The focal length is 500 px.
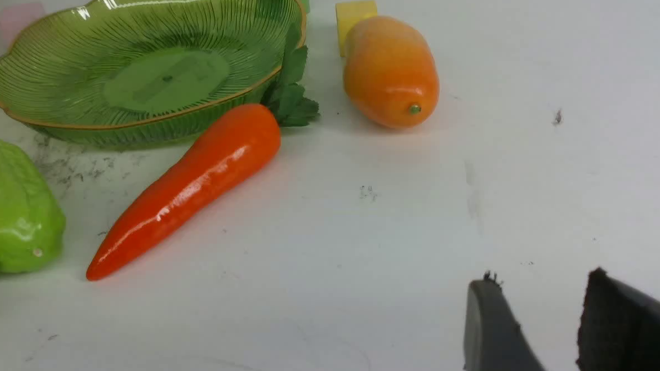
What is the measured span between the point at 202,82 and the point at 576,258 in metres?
0.316

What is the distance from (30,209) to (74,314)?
0.196 feet

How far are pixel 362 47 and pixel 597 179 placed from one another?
175mm

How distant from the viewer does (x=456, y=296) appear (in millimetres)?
252

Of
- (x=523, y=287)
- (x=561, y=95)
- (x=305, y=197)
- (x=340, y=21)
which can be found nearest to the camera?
(x=523, y=287)

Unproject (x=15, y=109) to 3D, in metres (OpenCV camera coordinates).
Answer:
(-0.225, -0.054, 0.370)

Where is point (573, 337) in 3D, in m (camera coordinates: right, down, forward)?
(0.111, 0.070, 0.228)

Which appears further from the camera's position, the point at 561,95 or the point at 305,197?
the point at 561,95

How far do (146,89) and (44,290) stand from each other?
0.203 meters

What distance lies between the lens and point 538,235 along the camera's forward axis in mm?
276

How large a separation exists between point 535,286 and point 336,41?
0.979 ft

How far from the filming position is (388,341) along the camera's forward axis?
0.779ft

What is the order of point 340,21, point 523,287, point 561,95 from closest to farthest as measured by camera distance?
point 523,287
point 561,95
point 340,21

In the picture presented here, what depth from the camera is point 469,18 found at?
1.562ft

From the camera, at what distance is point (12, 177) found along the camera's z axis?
0.284 meters

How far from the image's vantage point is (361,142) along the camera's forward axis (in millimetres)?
353

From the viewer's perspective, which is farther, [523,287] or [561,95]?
[561,95]

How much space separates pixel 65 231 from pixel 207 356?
0.137 meters

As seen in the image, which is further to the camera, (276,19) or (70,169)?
(276,19)

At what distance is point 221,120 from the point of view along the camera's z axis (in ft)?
1.054

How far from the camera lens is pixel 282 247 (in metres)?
0.288

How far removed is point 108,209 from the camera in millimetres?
325

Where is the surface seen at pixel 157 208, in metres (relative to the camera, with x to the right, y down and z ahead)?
(-0.097, 0.013, 0.288)
